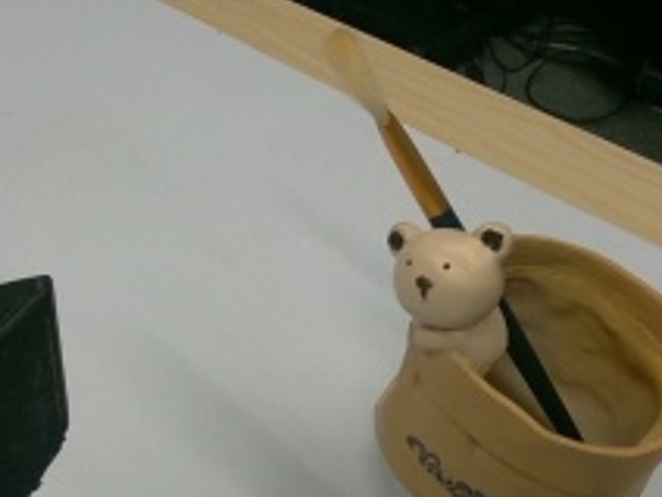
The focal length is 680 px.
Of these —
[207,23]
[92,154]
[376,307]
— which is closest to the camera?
[376,307]

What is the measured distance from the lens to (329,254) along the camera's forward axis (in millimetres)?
311

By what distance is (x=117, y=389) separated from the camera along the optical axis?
0.834 ft

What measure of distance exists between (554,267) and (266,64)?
281 mm

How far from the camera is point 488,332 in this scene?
17.4 centimetres

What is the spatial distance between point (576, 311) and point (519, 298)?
0.058ft

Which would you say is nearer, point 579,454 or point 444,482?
point 579,454

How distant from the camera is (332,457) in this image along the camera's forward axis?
0.236 m

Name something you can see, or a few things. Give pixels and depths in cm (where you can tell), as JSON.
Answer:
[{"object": "small bear figurine", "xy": [441, 282], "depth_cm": 16.3}, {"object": "wooden spoon", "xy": [395, 126]}, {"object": "tan pouch-shaped cup", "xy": [516, 464], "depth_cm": 16.9}]

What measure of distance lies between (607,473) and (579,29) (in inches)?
77.21

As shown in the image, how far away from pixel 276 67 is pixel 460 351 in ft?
1.000

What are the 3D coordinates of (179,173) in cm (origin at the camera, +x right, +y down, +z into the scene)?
(-7.8, -3.9, 35.1)

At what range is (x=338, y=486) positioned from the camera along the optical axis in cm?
22.9

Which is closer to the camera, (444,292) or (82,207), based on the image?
(444,292)

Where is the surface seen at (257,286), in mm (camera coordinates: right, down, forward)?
(-32, 16, 295)

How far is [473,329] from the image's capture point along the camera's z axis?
0.565 feet

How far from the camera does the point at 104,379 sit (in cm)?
25.7

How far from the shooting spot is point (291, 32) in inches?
20.05
